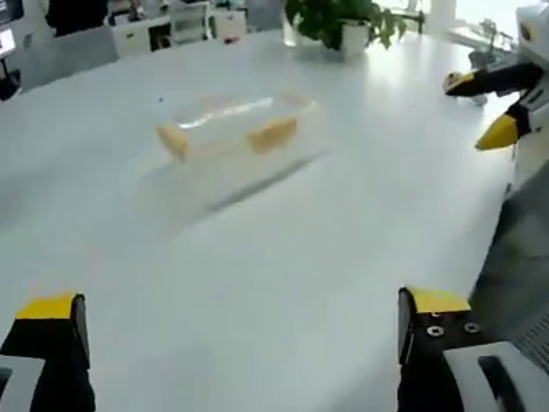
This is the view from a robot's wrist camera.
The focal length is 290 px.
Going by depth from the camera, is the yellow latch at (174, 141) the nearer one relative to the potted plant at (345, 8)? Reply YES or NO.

YES

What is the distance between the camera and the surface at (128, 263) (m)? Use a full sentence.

In this image, the depth of the surface at (128, 263) is roughly 0.237 m.

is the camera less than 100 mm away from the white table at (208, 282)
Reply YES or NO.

NO

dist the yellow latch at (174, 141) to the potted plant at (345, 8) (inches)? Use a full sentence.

Between the yellow latch at (174, 141) and the potted plant at (345, 8), the distance is 26.7 in.

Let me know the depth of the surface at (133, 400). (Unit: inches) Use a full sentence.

Along the camera's viewing axis, the surface at (133, 400) is 5.8 in out.

